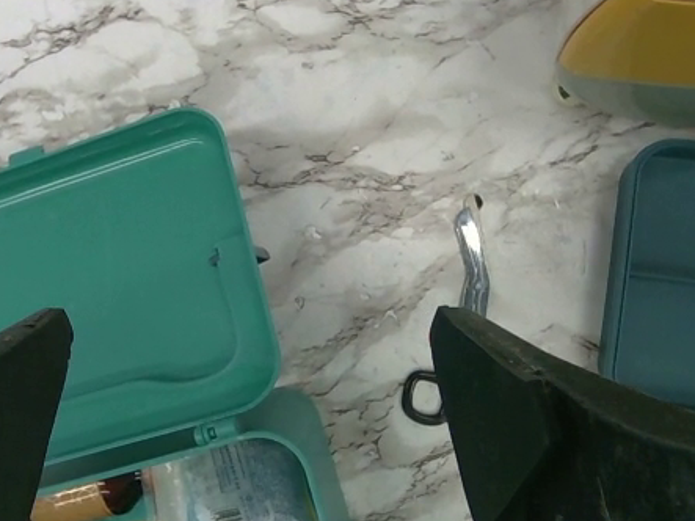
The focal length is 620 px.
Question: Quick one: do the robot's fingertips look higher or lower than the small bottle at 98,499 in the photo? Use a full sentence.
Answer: In the photo, the robot's fingertips appear higher than the small bottle at 98,499.

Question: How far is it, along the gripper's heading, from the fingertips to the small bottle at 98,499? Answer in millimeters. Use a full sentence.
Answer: Only counting the approach direction, the small bottle at 98,499 is forward of the fingertip plane by 34mm.

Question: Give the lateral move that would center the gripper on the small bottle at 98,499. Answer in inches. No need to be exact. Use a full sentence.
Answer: Lining my fingers up with the small bottle at 98,499 takes a sideways move of 4in left.

